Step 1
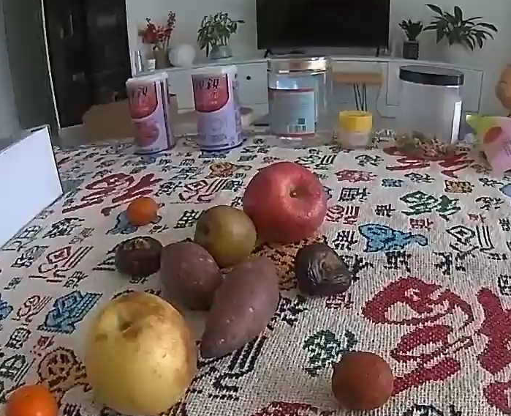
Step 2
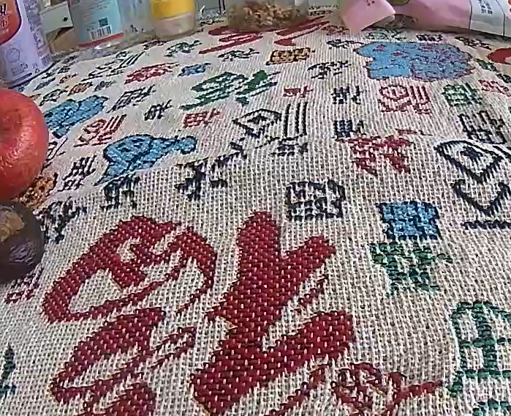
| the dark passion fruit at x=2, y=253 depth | 6.8 inches |
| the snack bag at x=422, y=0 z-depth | 13.7 inches |
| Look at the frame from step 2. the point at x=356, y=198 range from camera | 7.1 inches |
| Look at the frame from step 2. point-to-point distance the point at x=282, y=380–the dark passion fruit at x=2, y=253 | 5.3 inches |
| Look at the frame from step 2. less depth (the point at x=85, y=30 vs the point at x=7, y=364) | the point at x=7, y=364 |
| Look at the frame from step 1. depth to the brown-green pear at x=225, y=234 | 13.1 inches |
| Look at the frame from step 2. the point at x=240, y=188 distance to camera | 7.6 inches |
